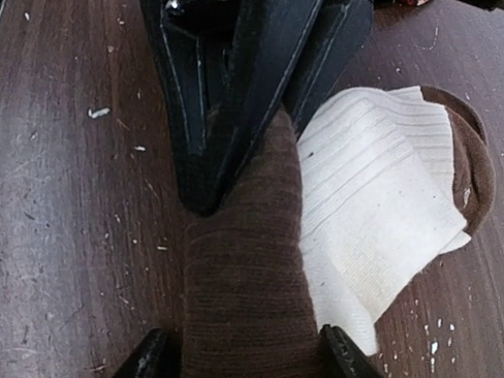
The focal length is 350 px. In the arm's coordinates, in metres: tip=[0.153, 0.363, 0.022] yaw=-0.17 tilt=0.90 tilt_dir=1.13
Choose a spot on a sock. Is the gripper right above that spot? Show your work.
Sock: at (250, 333)
Going straight down, the gripper lands at: (245, 346)
Gap right in the picture ≈ -0.005 m
Gap up in the picture ≈ 0.005 m
Picture right, in the arm's axes = (cos(yaw), sin(yaw)) = (cos(-0.17), sin(-0.17)) = (0.986, -0.169)
Picture up, in the arm's axes = (-sin(yaw), cos(yaw)) = (0.169, 0.986)
Move = gap right × picture right + gap up × picture up = -0.005 × (0.986, -0.169) + 0.005 × (0.169, 0.986) = (-0.004, 0.006) m
Target = tip + move = (0.153, 0.363) + (-0.004, 0.006) = (0.149, 0.369) m
Distance to move = √((-0.004)² + 0.006²) = 0.007 m
Lined up (within 0.02 m)? 0.007 < 0.02, so yes
